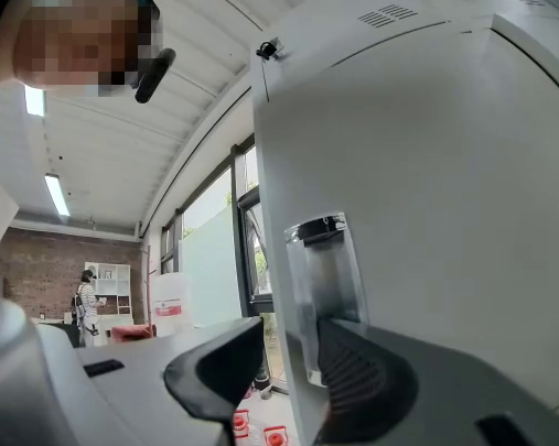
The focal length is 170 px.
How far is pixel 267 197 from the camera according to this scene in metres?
0.162

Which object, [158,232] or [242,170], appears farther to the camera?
[158,232]

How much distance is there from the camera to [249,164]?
5.406ft

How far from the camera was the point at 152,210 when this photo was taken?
8.898ft

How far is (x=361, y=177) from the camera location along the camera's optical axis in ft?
0.370

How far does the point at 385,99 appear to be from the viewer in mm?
112

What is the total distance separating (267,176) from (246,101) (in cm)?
150.8

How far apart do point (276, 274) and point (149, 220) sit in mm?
3896

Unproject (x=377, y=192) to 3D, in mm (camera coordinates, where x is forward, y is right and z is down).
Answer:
(105, 68, -23)

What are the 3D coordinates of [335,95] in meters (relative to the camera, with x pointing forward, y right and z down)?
(0.135, 0.052, -0.124)

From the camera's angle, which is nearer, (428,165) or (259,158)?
(428,165)

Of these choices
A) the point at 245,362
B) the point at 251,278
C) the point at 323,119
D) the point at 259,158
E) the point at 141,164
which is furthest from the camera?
the point at 141,164

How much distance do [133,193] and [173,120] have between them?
1.711 meters

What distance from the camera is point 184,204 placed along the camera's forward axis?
260.5 centimetres

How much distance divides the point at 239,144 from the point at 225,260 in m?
1.229

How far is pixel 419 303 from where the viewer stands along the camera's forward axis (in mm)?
79

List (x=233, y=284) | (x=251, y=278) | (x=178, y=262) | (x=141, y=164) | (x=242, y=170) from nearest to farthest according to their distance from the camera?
(x=251, y=278), (x=233, y=284), (x=242, y=170), (x=141, y=164), (x=178, y=262)

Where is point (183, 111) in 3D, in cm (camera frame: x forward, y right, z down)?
(146.7, -100.1, -117.6)

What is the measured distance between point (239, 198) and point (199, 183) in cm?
116.8

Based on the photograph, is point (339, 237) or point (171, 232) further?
point (171, 232)

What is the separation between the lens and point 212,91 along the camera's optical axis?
53.31 inches

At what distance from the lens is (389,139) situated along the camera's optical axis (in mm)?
104

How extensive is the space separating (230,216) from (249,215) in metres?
0.313
